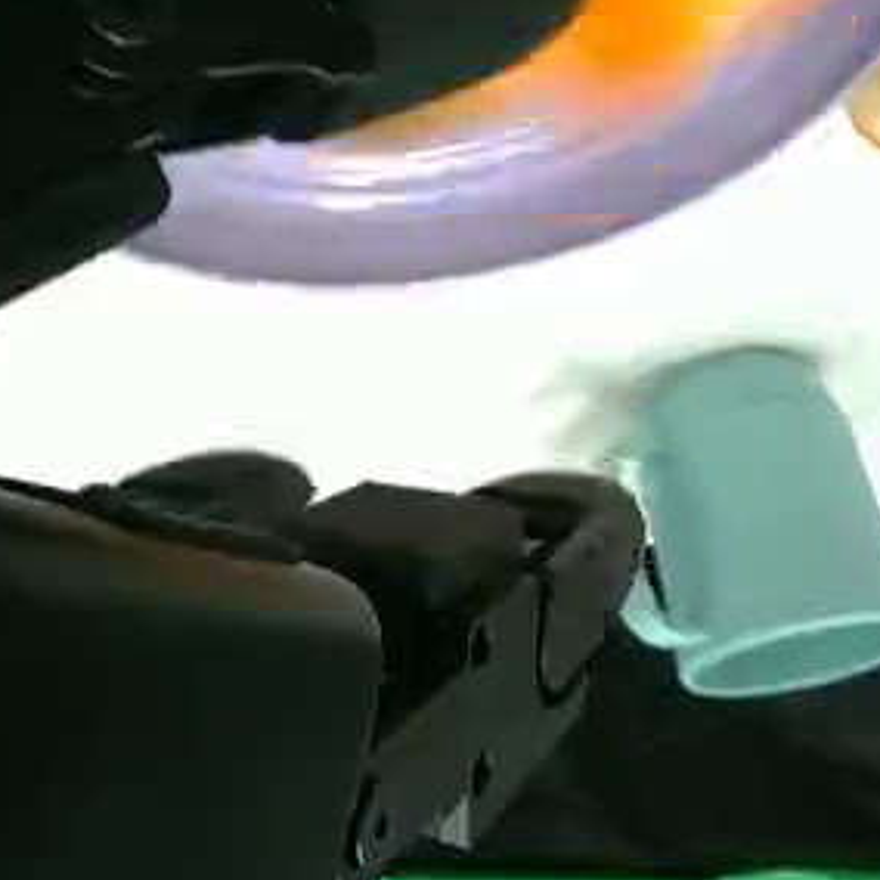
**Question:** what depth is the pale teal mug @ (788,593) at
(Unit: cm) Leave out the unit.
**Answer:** 36.0

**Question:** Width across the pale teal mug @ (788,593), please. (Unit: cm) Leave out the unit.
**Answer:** 7.4

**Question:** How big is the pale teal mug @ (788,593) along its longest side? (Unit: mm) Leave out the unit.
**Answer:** 113

